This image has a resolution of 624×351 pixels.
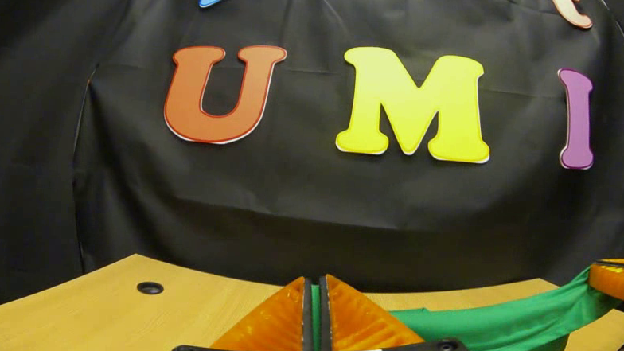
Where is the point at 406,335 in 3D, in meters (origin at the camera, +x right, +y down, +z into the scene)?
(0.034, 0.067, 0.072)

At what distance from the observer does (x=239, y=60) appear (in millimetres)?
551

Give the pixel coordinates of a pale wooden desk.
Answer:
(68, 336)

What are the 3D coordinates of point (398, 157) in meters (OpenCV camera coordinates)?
(0.182, -0.044, 0.513)

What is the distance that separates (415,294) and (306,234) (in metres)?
0.30

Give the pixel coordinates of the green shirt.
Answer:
(507,336)

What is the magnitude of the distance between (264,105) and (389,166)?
0.31 metres

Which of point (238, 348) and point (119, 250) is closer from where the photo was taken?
point (238, 348)

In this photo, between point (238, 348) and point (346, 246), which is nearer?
point (238, 348)

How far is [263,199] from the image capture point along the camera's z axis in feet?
1.70

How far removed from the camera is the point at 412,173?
0.51 metres

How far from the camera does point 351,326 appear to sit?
3.26 inches

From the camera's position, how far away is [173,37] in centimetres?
53.9

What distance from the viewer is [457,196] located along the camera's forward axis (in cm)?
48.4

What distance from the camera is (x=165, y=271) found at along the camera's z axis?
46.3cm

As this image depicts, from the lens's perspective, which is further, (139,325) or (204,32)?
(204,32)

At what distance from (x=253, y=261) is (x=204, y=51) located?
1.961ft

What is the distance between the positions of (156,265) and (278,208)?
1.100ft

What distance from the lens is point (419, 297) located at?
472 millimetres
